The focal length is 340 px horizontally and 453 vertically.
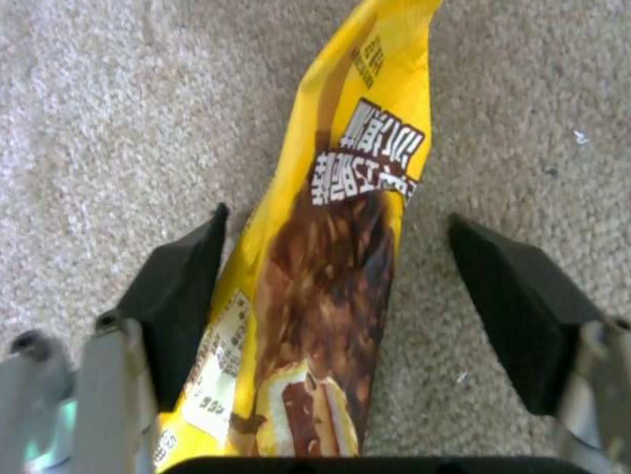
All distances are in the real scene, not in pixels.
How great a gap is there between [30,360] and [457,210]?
0.430ft

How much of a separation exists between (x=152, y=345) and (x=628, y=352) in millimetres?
108

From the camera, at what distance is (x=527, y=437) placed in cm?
11.7

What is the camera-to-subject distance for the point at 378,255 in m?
0.104

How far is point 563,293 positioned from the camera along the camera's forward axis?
0.089 m

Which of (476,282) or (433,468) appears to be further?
(476,282)

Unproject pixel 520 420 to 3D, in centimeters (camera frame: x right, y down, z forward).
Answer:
(7.2, 4.9, 11.8)

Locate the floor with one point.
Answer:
(82, 130)

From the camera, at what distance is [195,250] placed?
10.7 cm

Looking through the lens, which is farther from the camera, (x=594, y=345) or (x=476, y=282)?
(x=476, y=282)

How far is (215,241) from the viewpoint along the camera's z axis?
12.3 cm

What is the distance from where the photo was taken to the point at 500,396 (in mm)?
118

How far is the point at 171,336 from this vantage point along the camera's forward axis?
0.295 feet

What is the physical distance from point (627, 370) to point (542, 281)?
0.084ft

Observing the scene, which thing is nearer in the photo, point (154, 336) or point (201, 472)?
point (201, 472)

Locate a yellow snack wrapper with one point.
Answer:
(324,269)

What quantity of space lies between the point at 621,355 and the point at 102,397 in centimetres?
11.0

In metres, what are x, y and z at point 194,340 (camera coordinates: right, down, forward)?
(-0.037, 0.024, 0.103)

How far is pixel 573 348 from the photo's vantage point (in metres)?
0.081
